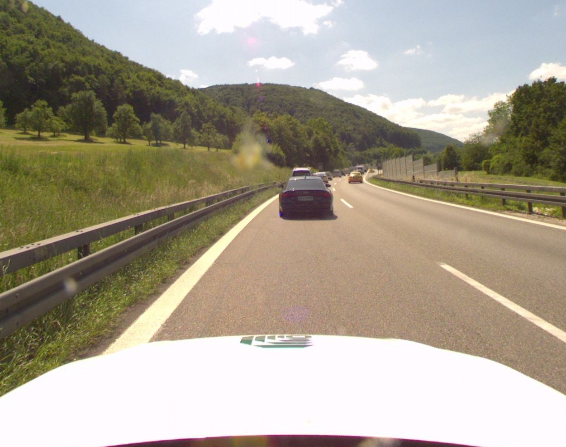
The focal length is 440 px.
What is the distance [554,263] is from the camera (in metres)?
7.46

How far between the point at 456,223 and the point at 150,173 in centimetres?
1477

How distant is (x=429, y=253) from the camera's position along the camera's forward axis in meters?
8.43

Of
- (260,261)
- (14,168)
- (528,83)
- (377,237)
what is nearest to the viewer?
(260,261)

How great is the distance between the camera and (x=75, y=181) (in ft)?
53.6

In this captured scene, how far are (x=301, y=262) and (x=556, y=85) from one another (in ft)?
253

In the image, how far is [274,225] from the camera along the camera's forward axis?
12.9 metres

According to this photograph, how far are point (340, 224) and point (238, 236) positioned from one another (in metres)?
3.38

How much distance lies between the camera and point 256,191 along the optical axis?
23268 mm

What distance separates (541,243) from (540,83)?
7720 cm

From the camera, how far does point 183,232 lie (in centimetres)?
783

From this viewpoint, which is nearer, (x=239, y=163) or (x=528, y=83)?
(x=239, y=163)

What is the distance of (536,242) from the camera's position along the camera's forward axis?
9.55 meters

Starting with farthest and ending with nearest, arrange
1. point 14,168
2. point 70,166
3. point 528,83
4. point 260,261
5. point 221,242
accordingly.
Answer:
point 528,83, point 70,166, point 14,168, point 221,242, point 260,261

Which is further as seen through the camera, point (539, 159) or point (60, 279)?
point (539, 159)

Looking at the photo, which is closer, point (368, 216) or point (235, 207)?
point (235, 207)

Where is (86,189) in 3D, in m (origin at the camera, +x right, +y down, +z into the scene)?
(-7.42, -1.27, 16.29)

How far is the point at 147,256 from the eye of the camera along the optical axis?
22.4 feet

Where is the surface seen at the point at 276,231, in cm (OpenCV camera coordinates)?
(-19, 19, 1168)

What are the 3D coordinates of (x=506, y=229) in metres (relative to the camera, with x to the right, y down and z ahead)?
(5.66, 0.11, 11.46)

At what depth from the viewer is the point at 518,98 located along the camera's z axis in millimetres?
75347

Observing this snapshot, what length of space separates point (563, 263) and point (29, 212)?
11.0m

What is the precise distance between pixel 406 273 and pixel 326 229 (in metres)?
5.29
